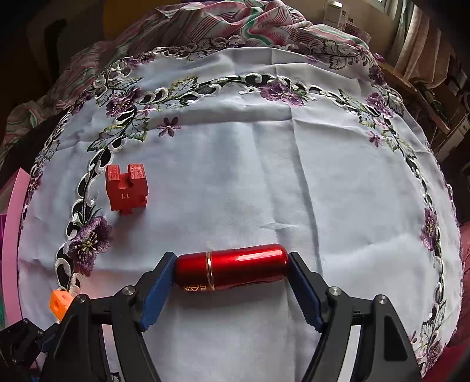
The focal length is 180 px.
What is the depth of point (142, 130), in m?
0.175
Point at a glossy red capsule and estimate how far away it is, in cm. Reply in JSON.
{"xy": [232, 269], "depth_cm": 10.2}
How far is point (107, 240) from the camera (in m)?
0.127
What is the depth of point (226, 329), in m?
0.102
